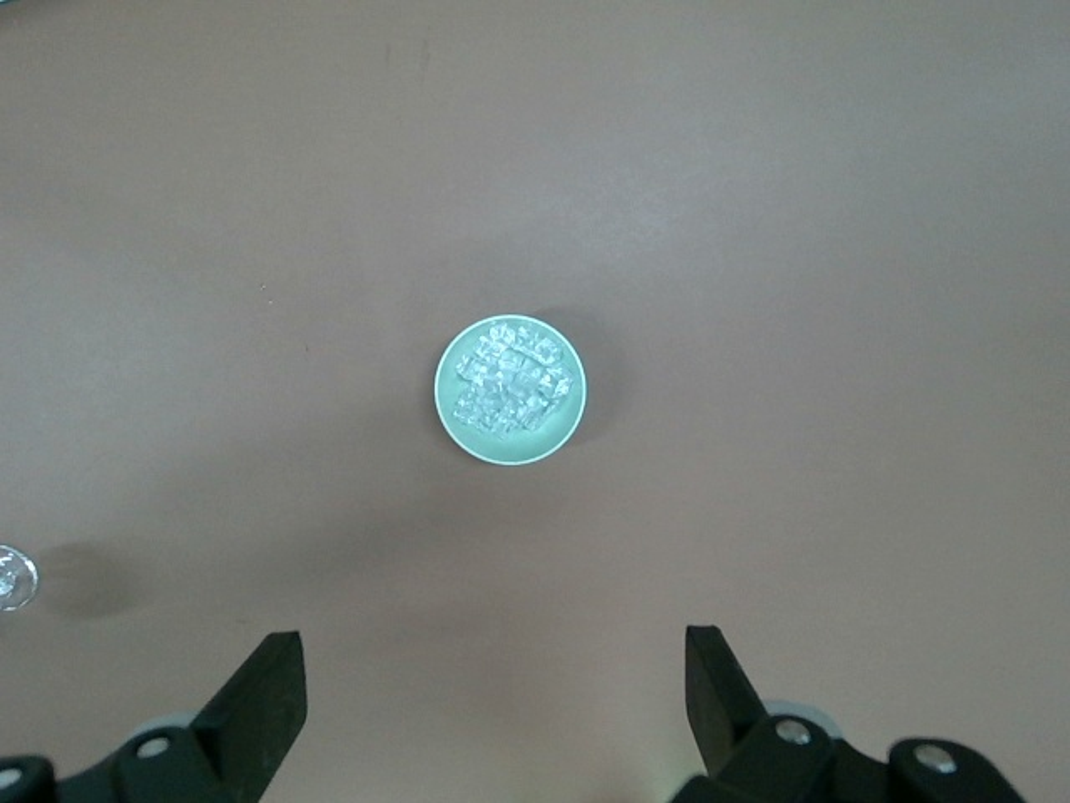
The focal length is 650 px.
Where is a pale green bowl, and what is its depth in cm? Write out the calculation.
Location: (522, 447)
Endpoints: (435, 389), (585, 389)
Size in the image = 585 − 435 = 150 px
True size ≈ 13.5 cm
Depth = focal length × true size / size in the image = 650 × 13.5 / 150 = 58.5 cm
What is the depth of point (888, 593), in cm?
66.5
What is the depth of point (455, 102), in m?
0.584
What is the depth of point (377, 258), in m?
0.607
